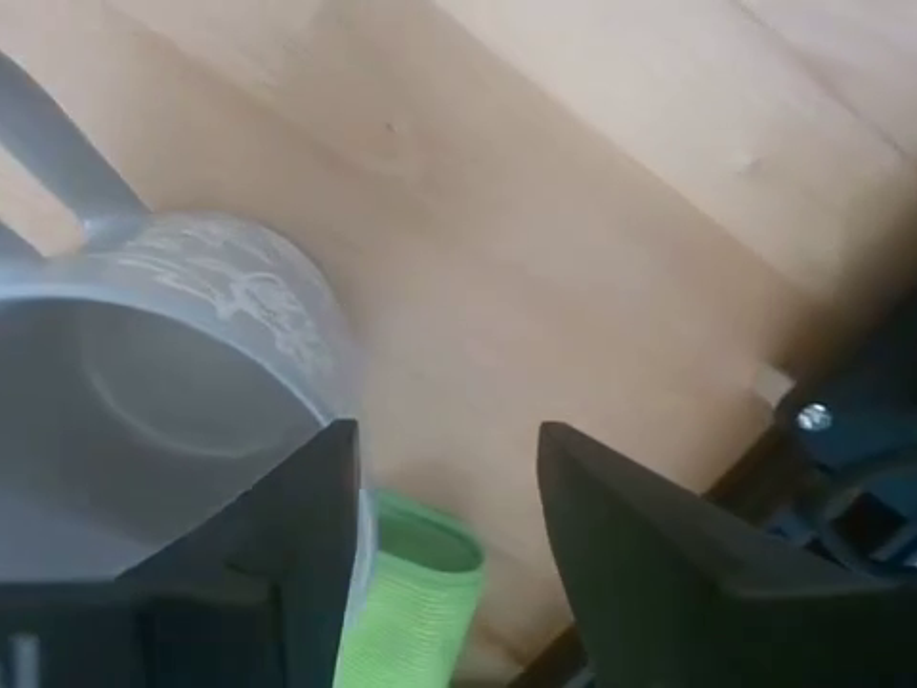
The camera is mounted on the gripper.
Were the photo reflected across its horizontal midline, where would the grey mug at pixel (88, 398) end up, left or right? Format: JSON
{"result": "left"}

Seen from the wrist camera, if a straight sideways move brings the gripper against the grey mug at pixel (88, 398), which side of the grey mug at pixel (88, 398), left or right, gets touched? Format: JSON
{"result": "right"}

